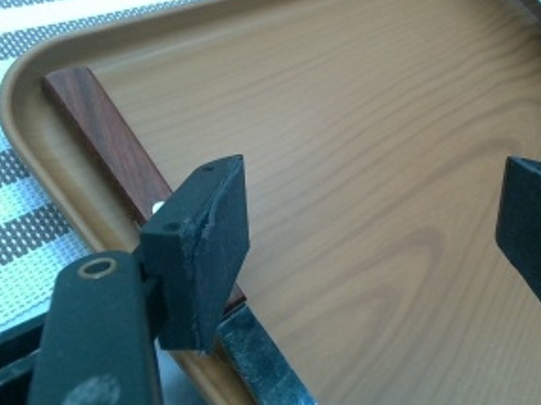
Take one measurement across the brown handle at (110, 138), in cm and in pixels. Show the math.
True size ~ 1.4 cm
Edge pixels: (91, 152), (128, 126)
Apparent size = sqrt((128 - 91)**2 + (152 - 126)**2) = 45 px
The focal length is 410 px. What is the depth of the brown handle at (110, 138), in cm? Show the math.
Depth = focal length * true size / apparent size = 410 * 1.4 / 45 = 12.8 cm
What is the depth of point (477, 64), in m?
0.272
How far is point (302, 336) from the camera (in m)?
0.136
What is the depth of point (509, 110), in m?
0.261
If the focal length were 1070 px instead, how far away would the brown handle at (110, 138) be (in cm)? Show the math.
Depth = focal length * true size / apparent size = 1070 * 1.4 / 45 = 33.3 cm
